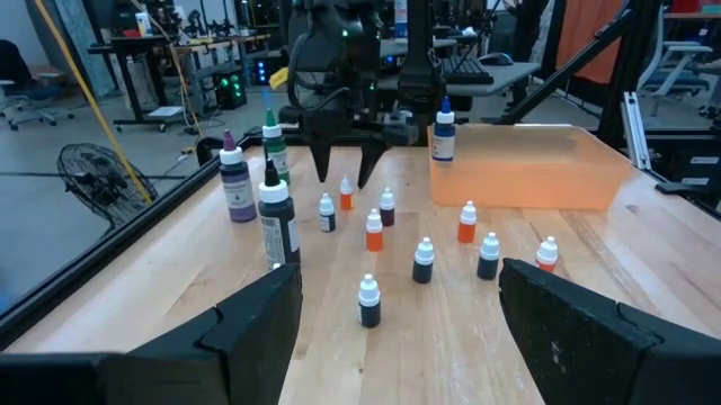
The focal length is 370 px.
**lateral delta fingertips to the taller purple-top near (236, 179)
Measure in inches.**
left by 6.8 inches

**State the distance between the gripper fingertips and the taller dark bottle near (276, 219). Measure in inches.**
10.5 inches

**Give me the depth of the taller purple-top near (236, 179). Measure in inches.**
18.1 inches

